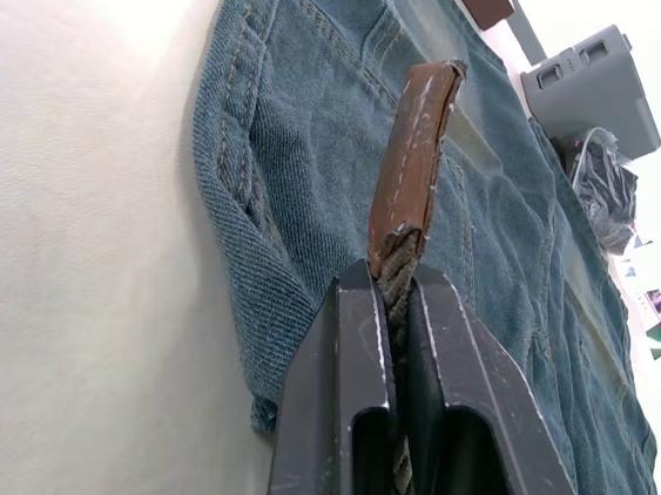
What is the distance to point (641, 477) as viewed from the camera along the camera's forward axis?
0.315 meters

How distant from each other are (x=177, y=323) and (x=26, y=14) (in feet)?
0.233

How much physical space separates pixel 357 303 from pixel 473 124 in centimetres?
25.9

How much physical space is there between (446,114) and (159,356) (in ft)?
0.239

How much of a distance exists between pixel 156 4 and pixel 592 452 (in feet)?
0.955

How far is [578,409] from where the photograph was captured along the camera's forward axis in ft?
0.846

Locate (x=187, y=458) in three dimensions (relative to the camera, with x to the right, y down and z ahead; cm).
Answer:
(-2.8, 4.0, 8.9)

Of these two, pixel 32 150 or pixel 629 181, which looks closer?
pixel 32 150

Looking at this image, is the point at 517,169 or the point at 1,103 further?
the point at 517,169

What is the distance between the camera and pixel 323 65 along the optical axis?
17.2 centimetres

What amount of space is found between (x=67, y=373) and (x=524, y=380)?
74 millimetres

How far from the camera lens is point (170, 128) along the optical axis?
11.3cm

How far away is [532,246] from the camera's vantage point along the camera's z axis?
0.288m

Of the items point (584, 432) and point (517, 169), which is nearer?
point (584, 432)

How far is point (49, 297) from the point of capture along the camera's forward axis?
0.267 feet

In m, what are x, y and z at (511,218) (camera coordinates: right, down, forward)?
(0.112, -0.018, 0.281)

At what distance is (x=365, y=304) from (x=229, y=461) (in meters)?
0.048

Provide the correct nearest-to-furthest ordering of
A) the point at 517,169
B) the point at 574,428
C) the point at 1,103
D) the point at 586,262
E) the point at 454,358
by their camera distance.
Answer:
1. the point at 454,358
2. the point at 1,103
3. the point at 574,428
4. the point at 517,169
5. the point at 586,262

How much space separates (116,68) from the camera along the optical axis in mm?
107

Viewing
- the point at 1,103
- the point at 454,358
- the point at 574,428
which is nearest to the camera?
the point at 454,358

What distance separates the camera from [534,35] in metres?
0.660

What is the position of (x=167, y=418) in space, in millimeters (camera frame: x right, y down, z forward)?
(-31, 33, 88)

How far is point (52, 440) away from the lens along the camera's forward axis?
0.244 ft
